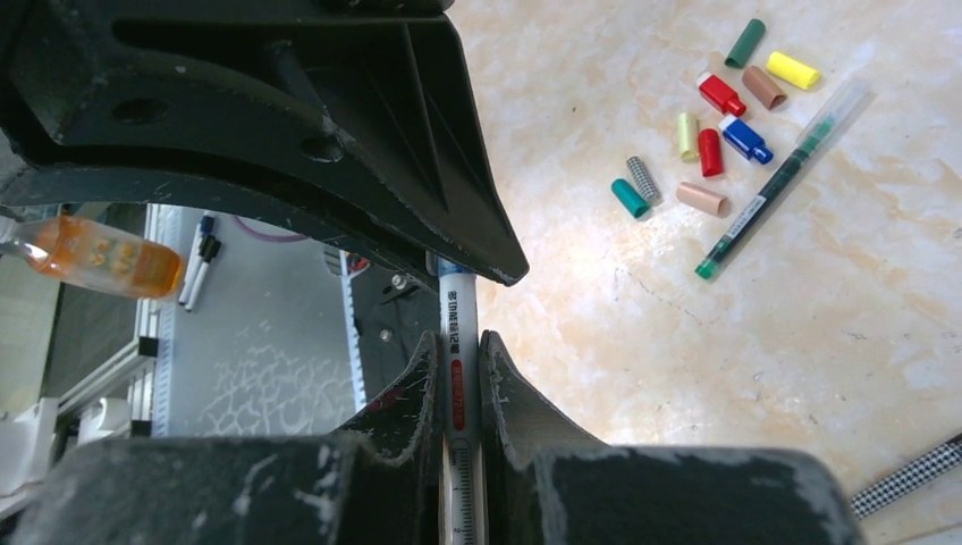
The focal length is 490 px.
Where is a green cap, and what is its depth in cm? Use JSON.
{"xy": [743, 48], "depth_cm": 32.3}
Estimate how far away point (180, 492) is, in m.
0.031
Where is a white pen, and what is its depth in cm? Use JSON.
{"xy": [205, 226], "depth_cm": 68.4}
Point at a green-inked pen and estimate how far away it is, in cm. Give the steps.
Location: (843, 102)
Edges: (696, 273), (862, 82)
Span in pixels = √((862 - 696)² + (273 - 82)²) = 253 px
Physical span ≈ 14.2 cm
Depth = focal length · physical span / span in pixels = 490 · 14.2 / 253 = 27.5 cm
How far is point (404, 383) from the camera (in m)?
0.101
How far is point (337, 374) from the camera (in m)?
0.468
